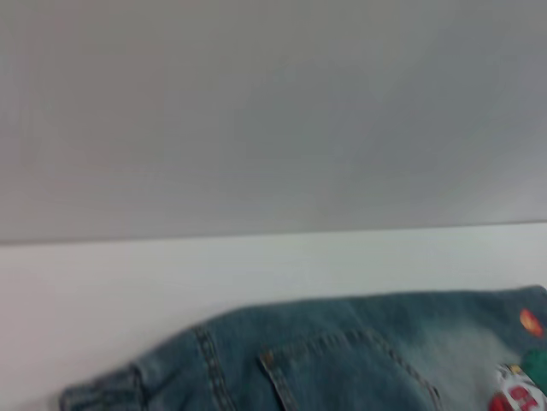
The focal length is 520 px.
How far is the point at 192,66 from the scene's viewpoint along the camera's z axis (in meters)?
0.30

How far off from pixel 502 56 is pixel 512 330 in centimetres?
25.9

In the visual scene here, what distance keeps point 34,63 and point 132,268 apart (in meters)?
0.15

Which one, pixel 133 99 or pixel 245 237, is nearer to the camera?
pixel 133 99

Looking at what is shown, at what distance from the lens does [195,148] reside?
0.35 m

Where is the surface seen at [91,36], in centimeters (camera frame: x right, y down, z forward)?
(-9.1, -8.8, 26.8)

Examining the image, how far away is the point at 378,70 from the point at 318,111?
50 mm

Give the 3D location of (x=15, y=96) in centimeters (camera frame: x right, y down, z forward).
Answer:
(-13.1, -5.8, 27.3)

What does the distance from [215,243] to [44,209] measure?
0.14 metres

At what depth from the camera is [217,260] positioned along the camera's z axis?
406mm

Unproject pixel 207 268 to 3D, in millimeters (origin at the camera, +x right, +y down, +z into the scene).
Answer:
(-47, 45, 395)

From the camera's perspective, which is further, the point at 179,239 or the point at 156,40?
the point at 179,239

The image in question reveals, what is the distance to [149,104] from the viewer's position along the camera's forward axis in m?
0.31

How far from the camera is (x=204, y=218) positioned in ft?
1.33

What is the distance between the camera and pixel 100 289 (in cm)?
34.1

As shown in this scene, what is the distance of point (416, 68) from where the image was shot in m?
0.38

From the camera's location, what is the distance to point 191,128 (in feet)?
1.11

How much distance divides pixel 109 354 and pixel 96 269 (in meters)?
0.06

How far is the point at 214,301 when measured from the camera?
375 mm

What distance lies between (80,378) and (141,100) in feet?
0.54
